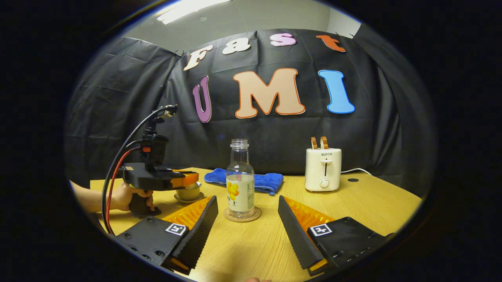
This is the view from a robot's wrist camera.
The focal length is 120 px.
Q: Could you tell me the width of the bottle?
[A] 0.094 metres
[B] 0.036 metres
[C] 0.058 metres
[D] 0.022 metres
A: C
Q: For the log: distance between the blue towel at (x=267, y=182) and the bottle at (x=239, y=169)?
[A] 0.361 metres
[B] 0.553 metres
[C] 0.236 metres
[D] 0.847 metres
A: C
